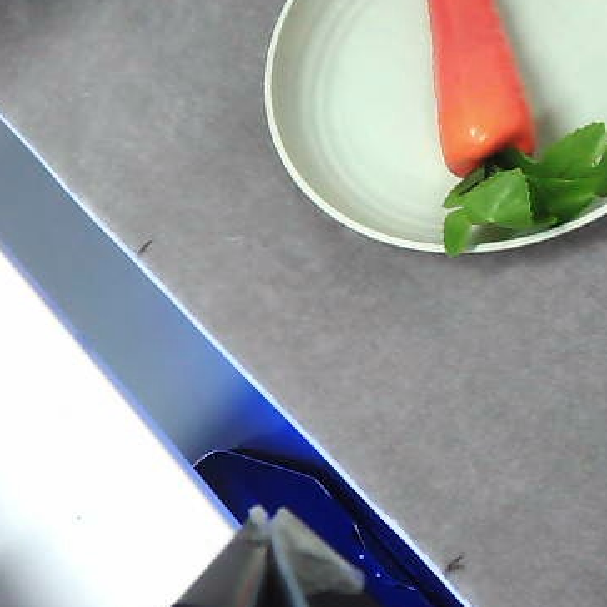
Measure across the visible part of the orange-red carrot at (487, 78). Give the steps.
Physical size ≈ 3.4 cm
Edges: (435, 85), (518, 75)
Size in pixels = √((518 - 435)² + (85 - 75)²) = 84 px
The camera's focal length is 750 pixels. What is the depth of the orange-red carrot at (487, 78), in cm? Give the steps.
Depth = focal length × physical size / size in pixels = 750 × 3.4 / 84 = 30.4 cm
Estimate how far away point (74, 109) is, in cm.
42.3
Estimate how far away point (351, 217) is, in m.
0.335
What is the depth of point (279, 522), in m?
0.127
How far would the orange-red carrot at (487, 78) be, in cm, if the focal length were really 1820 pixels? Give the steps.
Depth = focal length × physical size / size in pixels = 1820 × 3.4 / 84 = 73.7 cm
